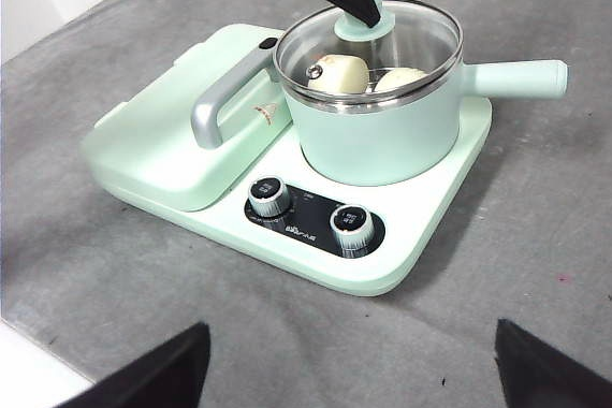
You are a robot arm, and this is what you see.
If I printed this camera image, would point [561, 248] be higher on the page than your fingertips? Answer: yes
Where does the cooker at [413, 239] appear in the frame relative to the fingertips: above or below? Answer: above
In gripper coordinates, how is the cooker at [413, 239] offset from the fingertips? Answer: right by 4.8 cm; down by 7.9 cm; forward by 24.4 cm
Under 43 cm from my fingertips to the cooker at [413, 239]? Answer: yes
